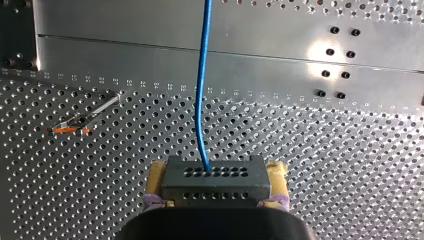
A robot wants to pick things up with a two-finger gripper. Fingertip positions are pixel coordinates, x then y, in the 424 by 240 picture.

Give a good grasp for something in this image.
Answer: [[54, 120], [104, 123]]

